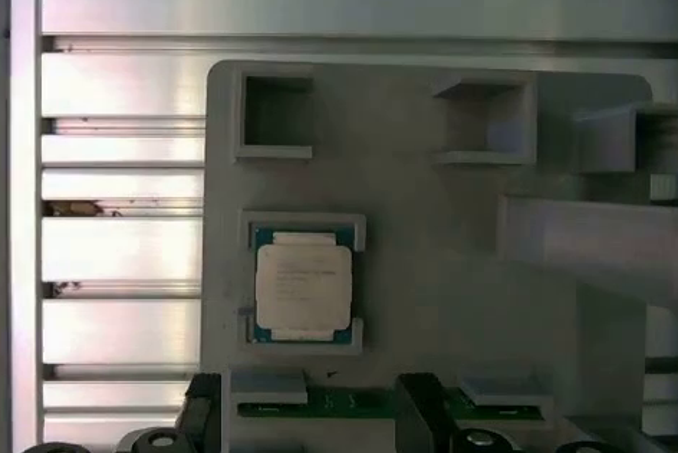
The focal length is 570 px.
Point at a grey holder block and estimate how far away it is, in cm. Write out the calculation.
Location: (493, 104)
Edges: (484, 72), (484, 163)
Size in pixels = 163 - 72 = 91 px
Physical size: about 3.8 cm
Distance from the camera = focal length * physical size / size in pixels = 570 * 3.8 / 91 = 23.8 cm
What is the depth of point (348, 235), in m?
0.26
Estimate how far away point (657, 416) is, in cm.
28.5
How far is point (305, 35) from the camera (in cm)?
27.7
